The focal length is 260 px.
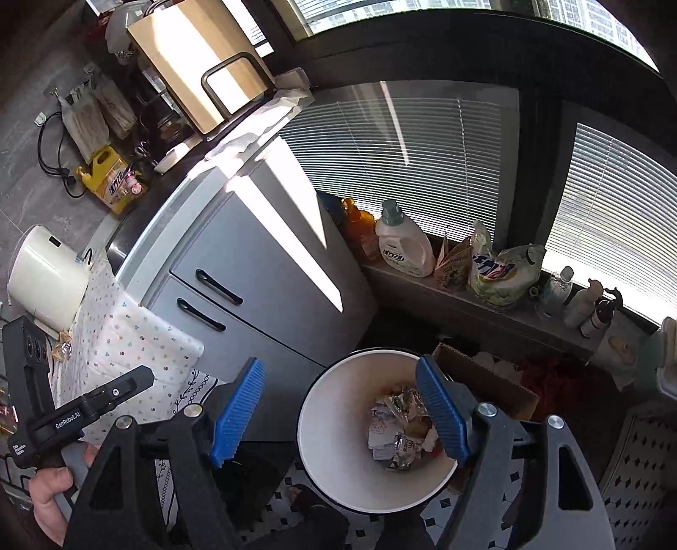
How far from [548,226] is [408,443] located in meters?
0.547

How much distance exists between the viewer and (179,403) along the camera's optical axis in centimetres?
41.1

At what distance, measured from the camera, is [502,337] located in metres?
0.712

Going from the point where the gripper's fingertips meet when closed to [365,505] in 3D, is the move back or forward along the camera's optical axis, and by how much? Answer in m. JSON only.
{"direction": "forward", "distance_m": 0.133}

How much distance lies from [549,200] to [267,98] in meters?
0.623

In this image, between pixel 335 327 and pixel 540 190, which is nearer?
pixel 540 190

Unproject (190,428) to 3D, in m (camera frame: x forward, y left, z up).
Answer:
(0.063, 0.046, -0.043)

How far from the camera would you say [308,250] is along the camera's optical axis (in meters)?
0.623

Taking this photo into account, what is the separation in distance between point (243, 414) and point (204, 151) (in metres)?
0.499

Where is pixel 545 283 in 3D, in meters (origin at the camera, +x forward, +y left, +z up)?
(0.502, -0.520, 0.017)

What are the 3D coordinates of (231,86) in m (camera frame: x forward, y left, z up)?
(0.343, 0.198, 0.379)

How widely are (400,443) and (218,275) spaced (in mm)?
485

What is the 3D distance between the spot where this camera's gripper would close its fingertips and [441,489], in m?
0.263

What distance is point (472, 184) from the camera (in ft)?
1.580

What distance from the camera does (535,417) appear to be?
22.07 inches

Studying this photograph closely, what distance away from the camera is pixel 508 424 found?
0.061m

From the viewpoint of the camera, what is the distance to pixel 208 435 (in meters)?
0.066

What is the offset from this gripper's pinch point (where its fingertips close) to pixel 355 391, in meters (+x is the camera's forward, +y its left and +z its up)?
(0.311, -0.030, -0.146)

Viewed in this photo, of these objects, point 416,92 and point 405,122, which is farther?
point 405,122

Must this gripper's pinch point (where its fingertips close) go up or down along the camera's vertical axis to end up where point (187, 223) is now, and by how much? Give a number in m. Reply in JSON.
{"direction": "up", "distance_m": 0.142}

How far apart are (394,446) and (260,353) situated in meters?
0.378

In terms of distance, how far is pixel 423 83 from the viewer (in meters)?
0.330

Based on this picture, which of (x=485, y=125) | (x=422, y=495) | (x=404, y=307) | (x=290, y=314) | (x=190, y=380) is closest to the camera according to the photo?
(x=422, y=495)

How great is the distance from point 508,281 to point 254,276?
555 mm

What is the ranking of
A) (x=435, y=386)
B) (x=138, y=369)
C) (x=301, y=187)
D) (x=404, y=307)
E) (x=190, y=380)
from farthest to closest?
(x=404, y=307) > (x=301, y=187) > (x=190, y=380) > (x=138, y=369) > (x=435, y=386)

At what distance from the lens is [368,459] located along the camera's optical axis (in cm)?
45.6
